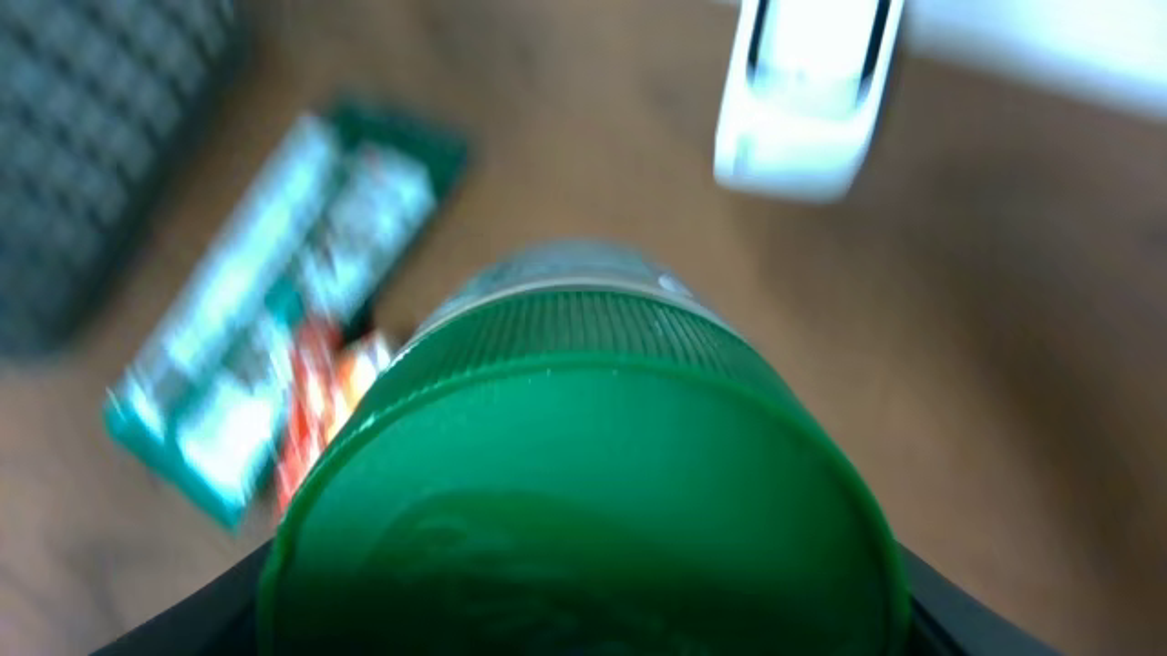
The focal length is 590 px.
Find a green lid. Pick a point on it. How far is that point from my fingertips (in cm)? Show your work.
Where the fingertips would meet: pixel (576, 542), depth ≈ 9.5 cm
Green lid: pixel (580, 494), depth ≈ 6.1 cm
Forward = object depth − fingertip depth = 6.1 − 9.5 = -3.4 cm
Right of the fingertips ≈ 0.0 cm
Down from the fingertips ≈ -1.7 cm
Total distance = √(forward² + right² + down²) = √((-3.4)² + 0.0² + (-1.7)²) = 3.8 cm
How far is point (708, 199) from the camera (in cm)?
41.8
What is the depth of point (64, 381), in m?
0.444
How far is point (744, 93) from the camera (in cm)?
36.0
